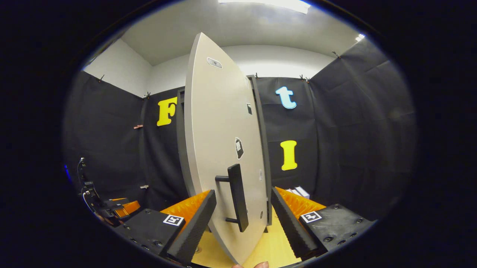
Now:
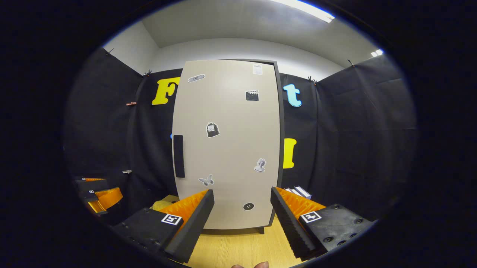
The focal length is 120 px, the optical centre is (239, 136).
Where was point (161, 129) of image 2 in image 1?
[170, 146]
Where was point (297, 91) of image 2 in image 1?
[290, 93]
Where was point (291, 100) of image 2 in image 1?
[285, 103]
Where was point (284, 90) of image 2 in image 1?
[277, 94]
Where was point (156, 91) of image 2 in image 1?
[159, 112]
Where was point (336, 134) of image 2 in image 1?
[334, 130]
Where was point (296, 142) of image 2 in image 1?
[296, 143]
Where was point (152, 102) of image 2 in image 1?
[158, 124]
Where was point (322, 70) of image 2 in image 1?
[313, 66]
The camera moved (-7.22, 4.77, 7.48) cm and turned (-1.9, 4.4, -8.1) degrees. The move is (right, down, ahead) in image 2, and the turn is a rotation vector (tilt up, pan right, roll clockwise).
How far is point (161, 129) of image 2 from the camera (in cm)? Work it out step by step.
In image 1: (170, 146)
Lens distortion: too large to triangulate
Estimated depth ≈ 85.0 cm
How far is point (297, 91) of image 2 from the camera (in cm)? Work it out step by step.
In image 1: (290, 93)
Lens distortion: too large to triangulate
Estimated depth ≈ 107.4 cm
